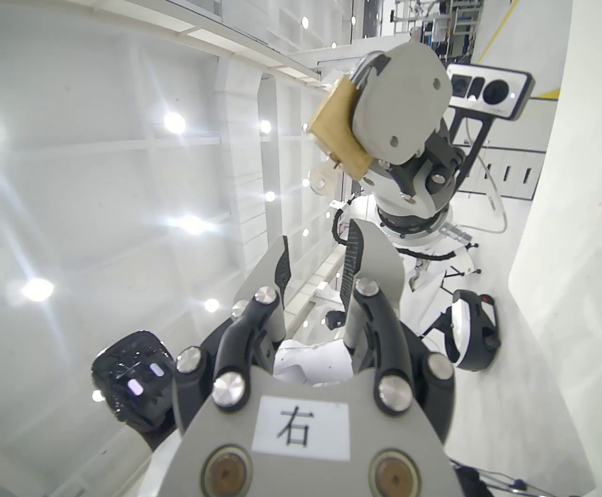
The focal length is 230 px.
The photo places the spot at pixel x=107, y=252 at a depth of 3.06 m.
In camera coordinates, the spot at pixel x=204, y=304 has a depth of 4.84 m.
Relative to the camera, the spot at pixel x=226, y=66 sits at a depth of 3.69 m.
